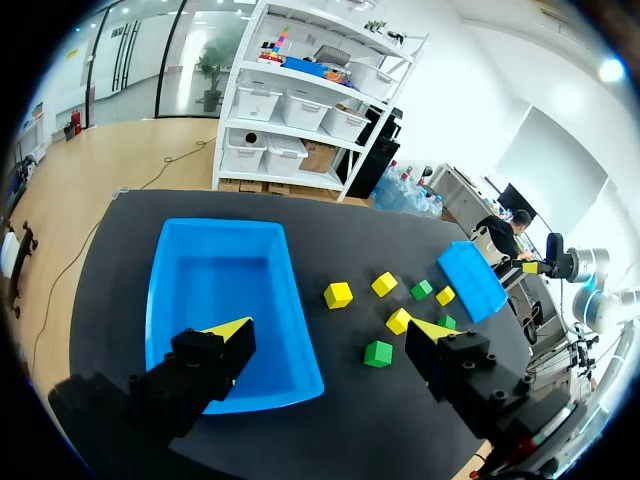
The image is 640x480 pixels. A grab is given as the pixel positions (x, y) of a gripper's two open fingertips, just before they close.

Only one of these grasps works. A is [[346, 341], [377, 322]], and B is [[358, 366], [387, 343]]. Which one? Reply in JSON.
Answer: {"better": "B", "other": "misses"}

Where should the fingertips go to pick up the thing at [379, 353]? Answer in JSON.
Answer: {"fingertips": [[371, 374], [379, 339]]}

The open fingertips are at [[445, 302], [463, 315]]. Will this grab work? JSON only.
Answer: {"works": false, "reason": "finger_hits_object"}

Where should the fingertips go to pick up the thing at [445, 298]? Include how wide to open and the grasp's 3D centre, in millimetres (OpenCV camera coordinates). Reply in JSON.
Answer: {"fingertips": [[434, 287], [449, 309]], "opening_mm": 66, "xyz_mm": [263, 126, 434]}

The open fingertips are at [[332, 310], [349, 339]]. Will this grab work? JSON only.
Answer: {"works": false, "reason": "finger_hits_object"}

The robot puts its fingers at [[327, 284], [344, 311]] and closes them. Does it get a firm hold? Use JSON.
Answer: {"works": true}

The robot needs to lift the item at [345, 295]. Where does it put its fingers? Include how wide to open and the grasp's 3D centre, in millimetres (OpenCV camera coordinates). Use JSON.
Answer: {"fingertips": [[332, 320], [340, 279]], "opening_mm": 79, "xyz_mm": [11, 86, 326]}

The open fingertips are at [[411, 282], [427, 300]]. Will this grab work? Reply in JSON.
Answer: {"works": true}

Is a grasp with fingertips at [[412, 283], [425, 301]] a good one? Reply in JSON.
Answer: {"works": true}

